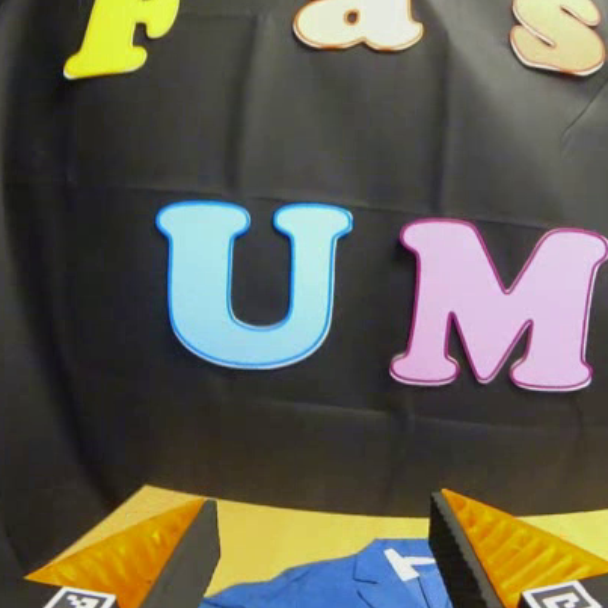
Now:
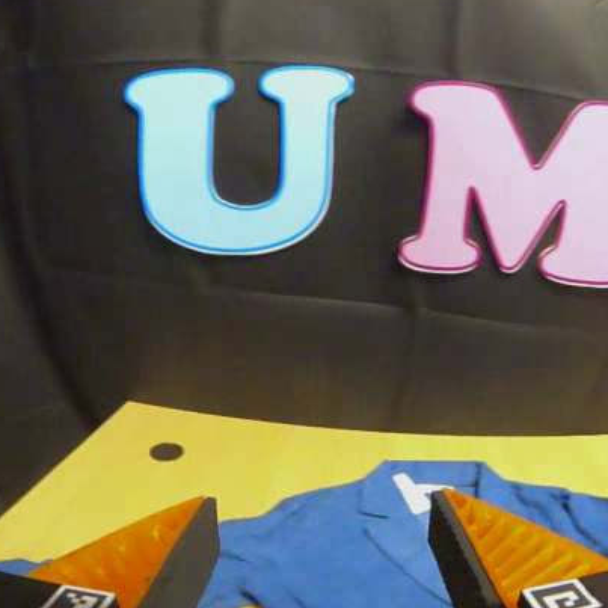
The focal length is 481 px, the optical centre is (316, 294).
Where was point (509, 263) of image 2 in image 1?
[484, 375]
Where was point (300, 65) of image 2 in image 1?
[308, 203]
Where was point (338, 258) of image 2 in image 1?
[338, 371]
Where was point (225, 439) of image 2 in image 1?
[233, 520]
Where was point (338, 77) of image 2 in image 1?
[340, 215]
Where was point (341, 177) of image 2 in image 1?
[341, 303]
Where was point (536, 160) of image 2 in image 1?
[507, 286]
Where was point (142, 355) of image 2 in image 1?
[160, 447]
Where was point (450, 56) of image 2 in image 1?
[436, 191]
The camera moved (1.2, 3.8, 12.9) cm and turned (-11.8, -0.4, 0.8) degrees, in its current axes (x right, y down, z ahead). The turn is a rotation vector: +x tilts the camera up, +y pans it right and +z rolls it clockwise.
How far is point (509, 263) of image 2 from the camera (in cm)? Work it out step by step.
Same point in image 1: (484, 375)
Lens distortion: too large to triangulate
Depth by eye ≈ 66.5 cm
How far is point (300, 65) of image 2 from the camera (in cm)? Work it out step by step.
Same point in image 1: (308, 203)
Lens distortion: too large to triangulate
Depth by eye ≈ 61.5 cm
